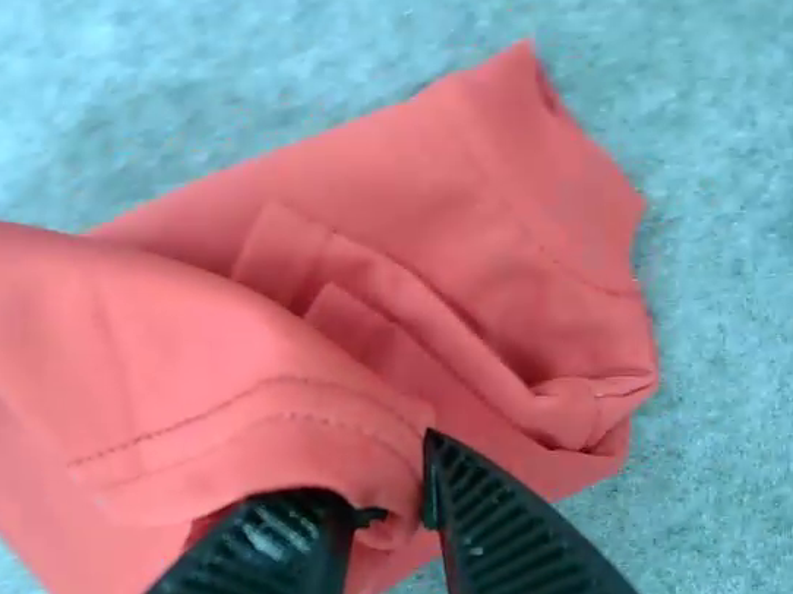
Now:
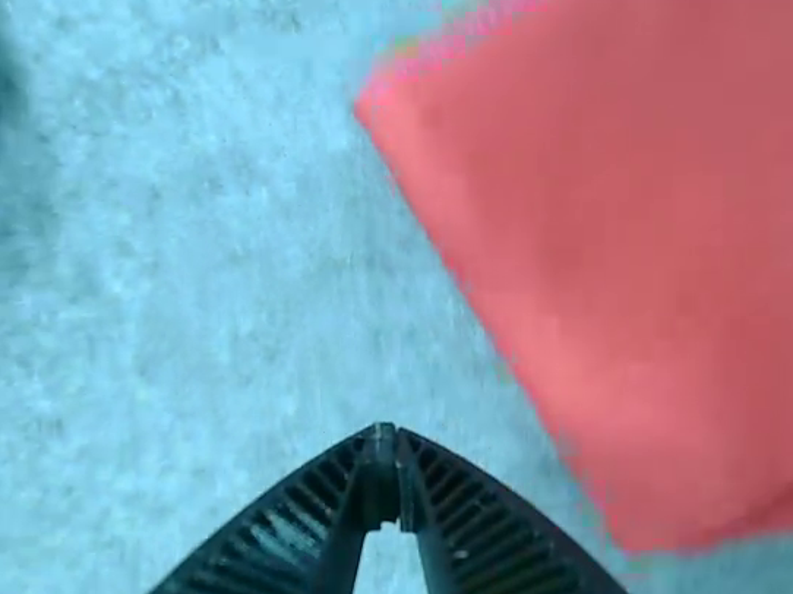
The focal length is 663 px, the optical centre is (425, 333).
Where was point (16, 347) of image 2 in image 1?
out of view
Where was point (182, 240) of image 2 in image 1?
out of view
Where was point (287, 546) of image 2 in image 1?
on the gripper
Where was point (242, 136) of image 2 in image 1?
out of view
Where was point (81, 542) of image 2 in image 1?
out of view
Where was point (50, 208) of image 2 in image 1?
out of view
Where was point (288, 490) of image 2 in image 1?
on the gripper
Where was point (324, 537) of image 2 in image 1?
on the gripper
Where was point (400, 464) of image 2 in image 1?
on the gripper
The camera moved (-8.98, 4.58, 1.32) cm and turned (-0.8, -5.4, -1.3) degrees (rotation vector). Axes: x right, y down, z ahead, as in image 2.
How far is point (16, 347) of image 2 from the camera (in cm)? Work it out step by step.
In image 1: out of view, so can't triangulate
Depth ≈ 19.2 cm
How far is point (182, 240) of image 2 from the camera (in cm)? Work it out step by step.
In image 1: out of view, so can't triangulate
Depth ≈ 18.6 cm
